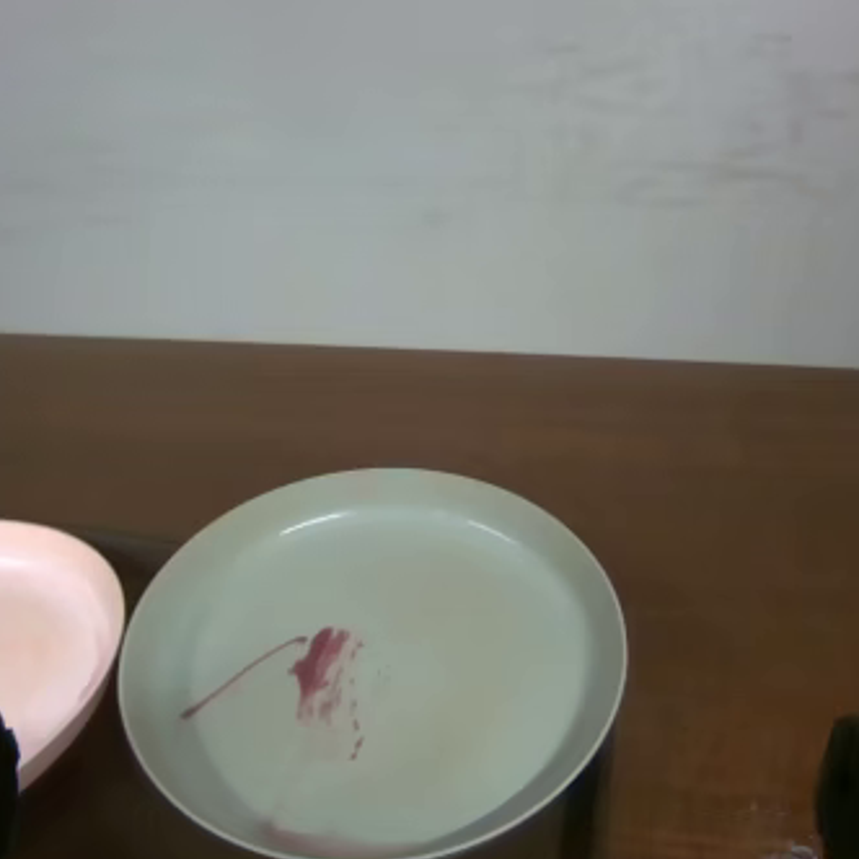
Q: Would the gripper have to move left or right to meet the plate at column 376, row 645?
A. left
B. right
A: A
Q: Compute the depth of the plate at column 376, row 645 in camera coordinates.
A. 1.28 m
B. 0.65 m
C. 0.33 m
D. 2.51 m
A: C
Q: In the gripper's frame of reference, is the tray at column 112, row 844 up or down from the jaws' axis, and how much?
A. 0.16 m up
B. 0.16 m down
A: B
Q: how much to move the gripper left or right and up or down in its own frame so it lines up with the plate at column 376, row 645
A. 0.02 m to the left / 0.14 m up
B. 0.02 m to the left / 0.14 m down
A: B
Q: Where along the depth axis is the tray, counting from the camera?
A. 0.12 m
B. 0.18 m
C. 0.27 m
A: C
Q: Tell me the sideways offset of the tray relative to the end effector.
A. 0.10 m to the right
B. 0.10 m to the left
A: B
